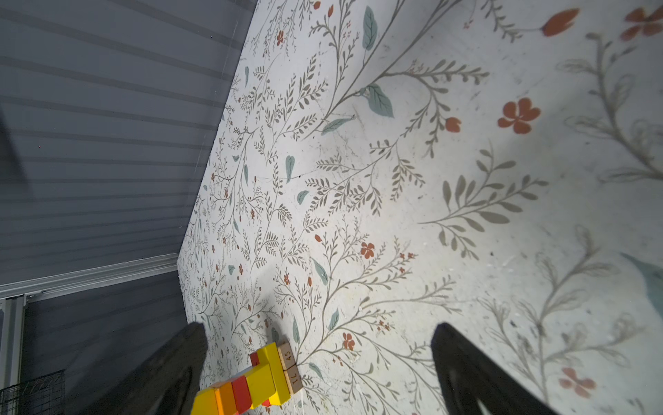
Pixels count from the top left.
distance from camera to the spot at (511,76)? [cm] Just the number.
12.2
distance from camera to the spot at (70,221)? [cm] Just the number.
52.5
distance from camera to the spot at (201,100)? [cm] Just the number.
42.9
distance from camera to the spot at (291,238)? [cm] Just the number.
28.3
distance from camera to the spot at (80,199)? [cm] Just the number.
48.8
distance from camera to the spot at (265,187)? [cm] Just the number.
32.2
